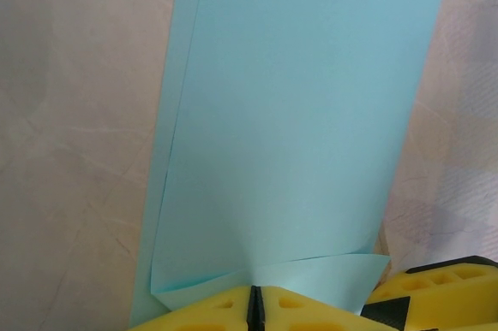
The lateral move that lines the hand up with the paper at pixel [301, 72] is 11 millimetres to the right.
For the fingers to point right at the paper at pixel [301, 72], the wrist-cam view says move up.
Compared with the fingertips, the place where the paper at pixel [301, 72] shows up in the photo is higher.
